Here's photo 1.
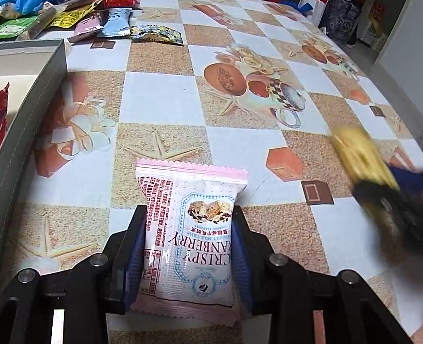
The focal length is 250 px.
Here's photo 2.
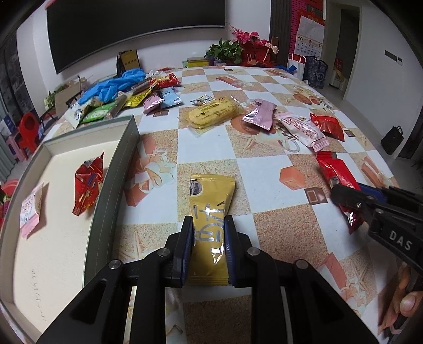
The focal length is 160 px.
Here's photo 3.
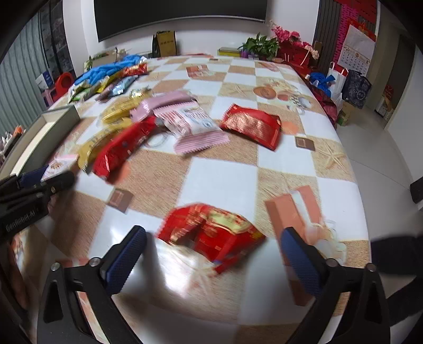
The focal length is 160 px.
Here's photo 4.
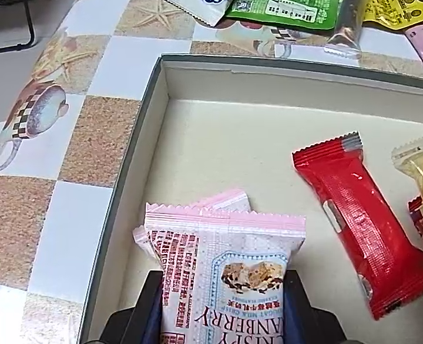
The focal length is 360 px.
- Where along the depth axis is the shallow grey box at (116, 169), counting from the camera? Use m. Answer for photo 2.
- About 0.135 m
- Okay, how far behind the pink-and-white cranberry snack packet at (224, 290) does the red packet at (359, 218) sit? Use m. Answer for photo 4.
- About 0.051 m
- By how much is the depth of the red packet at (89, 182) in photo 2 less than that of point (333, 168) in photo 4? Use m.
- 0.055 m
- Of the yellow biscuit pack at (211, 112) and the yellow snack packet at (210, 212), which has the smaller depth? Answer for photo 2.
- The yellow snack packet
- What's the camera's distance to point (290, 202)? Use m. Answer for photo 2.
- About 0.137 m
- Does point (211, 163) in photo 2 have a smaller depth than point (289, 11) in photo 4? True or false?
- True
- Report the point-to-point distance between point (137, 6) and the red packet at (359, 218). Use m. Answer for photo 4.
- About 0.246 m
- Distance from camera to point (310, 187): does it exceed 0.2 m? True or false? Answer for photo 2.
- False
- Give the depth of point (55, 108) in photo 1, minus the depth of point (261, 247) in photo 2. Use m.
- 0.038 m
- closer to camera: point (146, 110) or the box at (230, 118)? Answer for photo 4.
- Point (146, 110)
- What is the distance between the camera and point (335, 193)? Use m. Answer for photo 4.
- About 0.165 m
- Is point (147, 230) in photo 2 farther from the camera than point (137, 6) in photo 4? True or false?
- False
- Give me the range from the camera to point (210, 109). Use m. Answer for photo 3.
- About 0.201 m
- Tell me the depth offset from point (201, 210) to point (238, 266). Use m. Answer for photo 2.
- About -0.048 m
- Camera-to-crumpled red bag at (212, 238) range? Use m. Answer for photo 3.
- About 0.092 m
